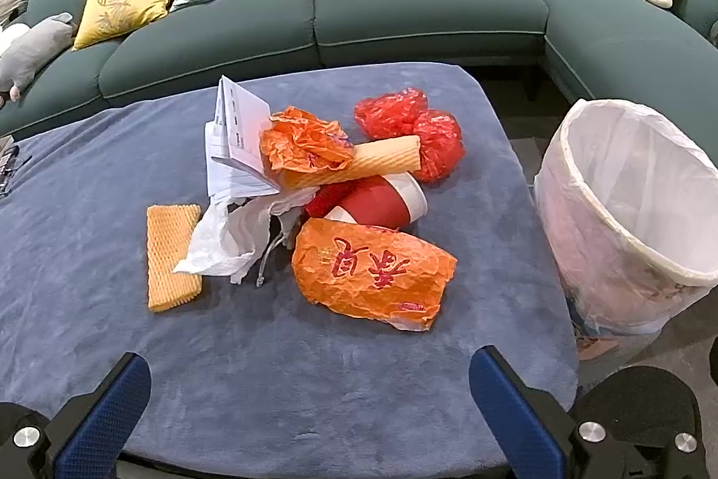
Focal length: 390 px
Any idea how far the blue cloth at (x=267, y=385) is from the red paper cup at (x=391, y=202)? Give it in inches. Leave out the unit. 8.0
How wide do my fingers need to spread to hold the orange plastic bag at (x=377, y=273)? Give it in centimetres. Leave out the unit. 8.1
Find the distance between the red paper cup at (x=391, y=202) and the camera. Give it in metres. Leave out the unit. 0.360
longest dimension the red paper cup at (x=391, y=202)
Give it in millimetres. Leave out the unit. 90
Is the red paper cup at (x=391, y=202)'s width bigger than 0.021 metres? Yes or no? yes
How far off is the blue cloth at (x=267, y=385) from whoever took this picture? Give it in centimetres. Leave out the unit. 33.1
